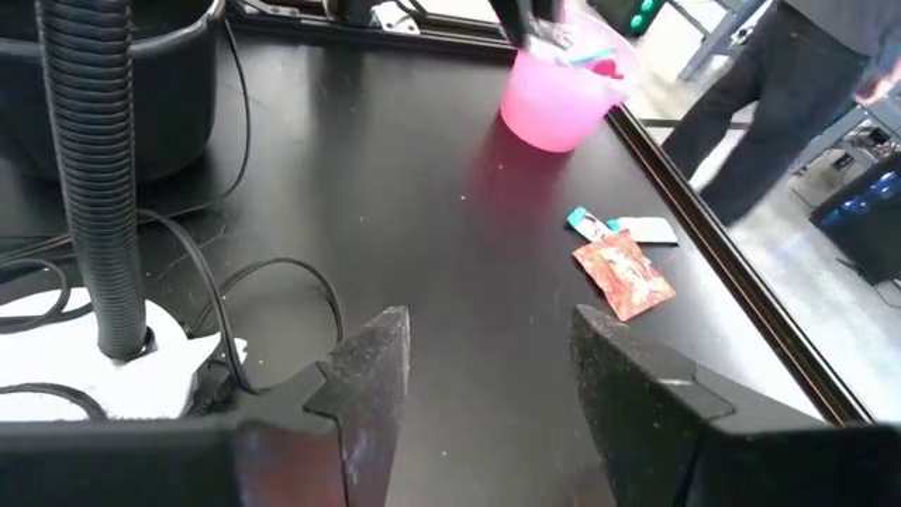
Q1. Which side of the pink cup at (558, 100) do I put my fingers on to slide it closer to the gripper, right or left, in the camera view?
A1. right

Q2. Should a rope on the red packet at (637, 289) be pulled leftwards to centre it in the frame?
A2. yes

